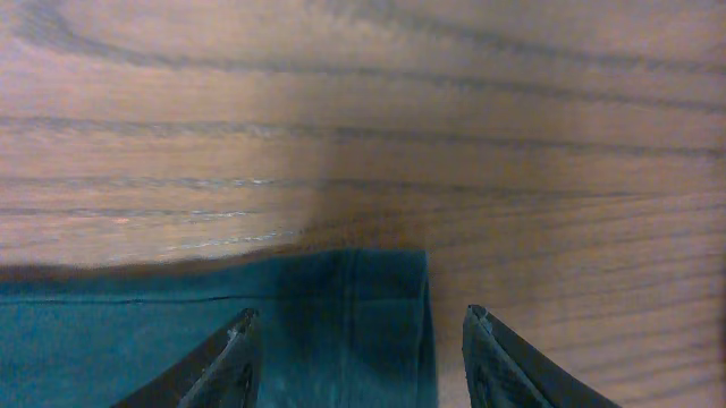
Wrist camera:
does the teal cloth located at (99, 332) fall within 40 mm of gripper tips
No.

